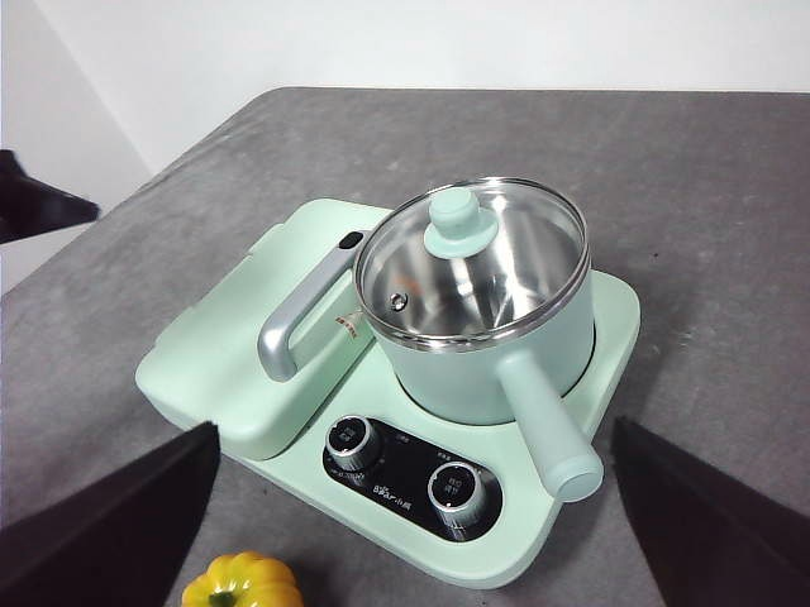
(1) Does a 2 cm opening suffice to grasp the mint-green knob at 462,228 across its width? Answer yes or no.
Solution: no
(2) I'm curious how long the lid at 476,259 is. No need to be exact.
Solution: around 15 cm
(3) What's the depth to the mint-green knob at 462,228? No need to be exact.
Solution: Around 35 cm.
